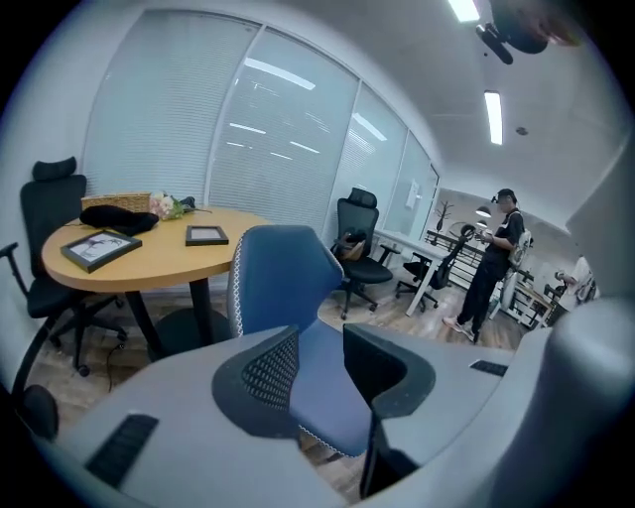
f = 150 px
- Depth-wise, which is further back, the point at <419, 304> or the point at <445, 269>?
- the point at <419, 304>
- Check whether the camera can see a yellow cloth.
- no
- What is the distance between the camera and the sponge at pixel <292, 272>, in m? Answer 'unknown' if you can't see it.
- unknown
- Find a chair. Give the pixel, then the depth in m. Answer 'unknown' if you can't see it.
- <299, 318>, 0.47 m
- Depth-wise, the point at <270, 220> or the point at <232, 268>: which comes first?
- the point at <232, 268>
